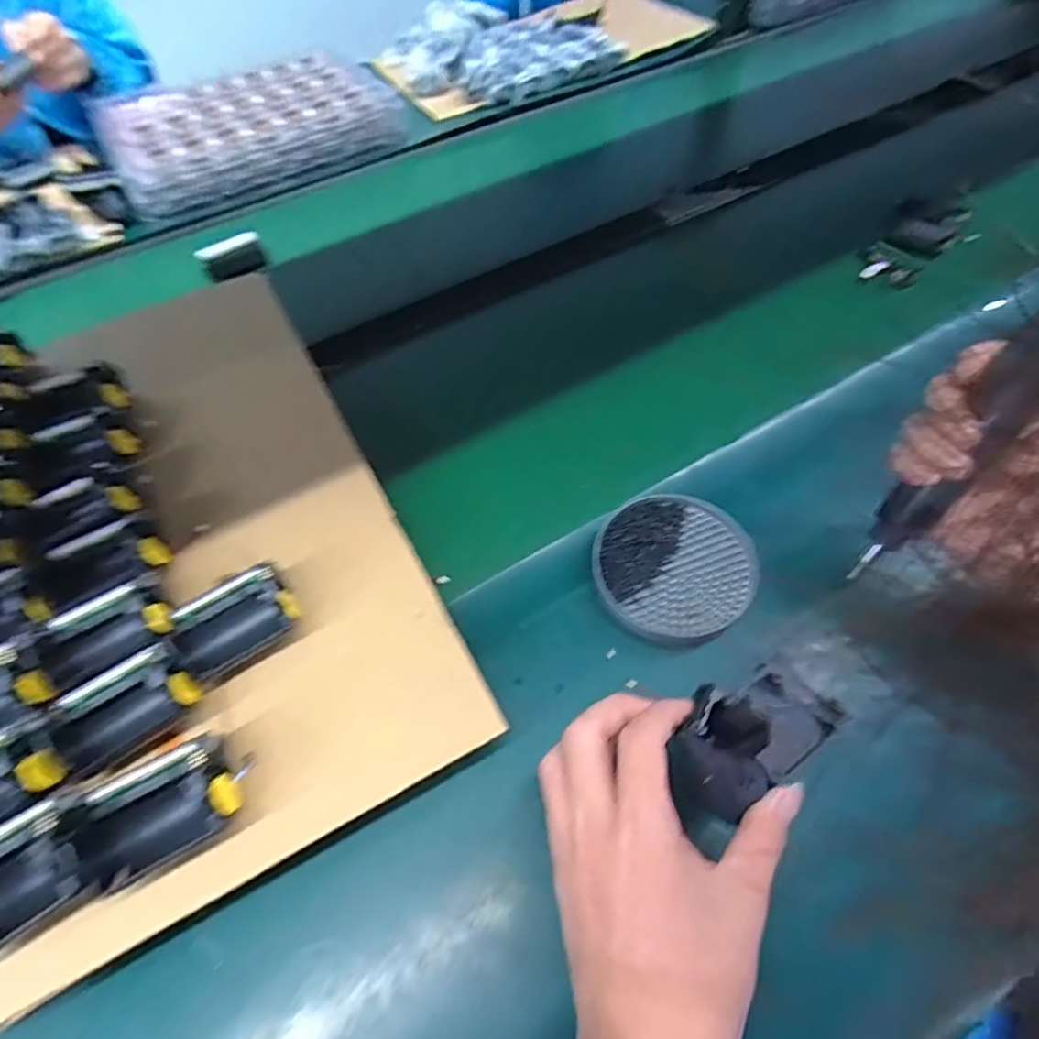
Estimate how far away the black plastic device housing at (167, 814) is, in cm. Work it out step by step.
Opposite edges: (75, 854), (248, 767)
Physical size ≈ 10.1 cm
Apparent size = √((248 - 75)² + (854 - 767)²) = 194 px
Focal length ≈ 600 px
Depth = focal length × physical size / apparent size = 600 × 10.1 / 194 = 31.2 cm
